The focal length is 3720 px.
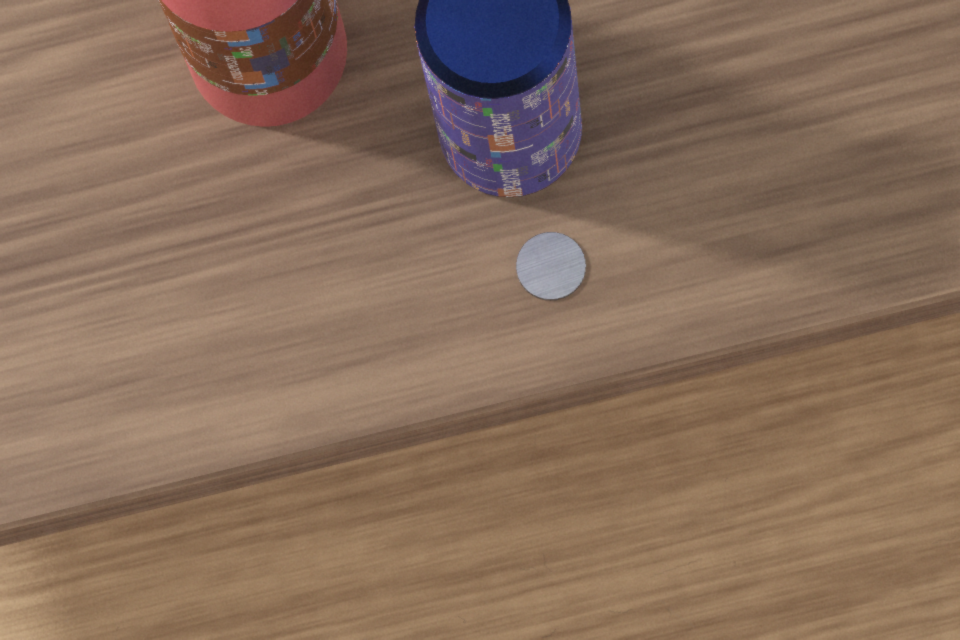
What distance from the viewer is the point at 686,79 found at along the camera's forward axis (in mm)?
1384

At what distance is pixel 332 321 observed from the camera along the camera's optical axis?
53.92 inches

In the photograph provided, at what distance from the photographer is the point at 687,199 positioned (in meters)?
1.37

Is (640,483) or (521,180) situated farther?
(640,483)

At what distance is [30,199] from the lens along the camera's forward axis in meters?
1.39

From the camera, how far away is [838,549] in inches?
79.69

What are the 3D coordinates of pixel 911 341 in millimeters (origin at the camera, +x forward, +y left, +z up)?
(2049, -237, -12)

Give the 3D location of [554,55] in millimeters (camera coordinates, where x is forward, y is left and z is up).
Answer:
(1251, -25, 89)

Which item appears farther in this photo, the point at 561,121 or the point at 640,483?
the point at 640,483

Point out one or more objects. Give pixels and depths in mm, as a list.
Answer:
- coin (550, 266): 1368 mm

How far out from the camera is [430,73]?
126.1 centimetres

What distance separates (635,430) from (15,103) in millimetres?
714

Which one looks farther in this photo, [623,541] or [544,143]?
[623,541]

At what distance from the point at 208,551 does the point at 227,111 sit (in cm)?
69.5

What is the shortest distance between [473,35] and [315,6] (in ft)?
0.25

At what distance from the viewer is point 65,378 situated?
1.37 m

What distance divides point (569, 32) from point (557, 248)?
13.5 centimetres

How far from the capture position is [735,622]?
2.02m
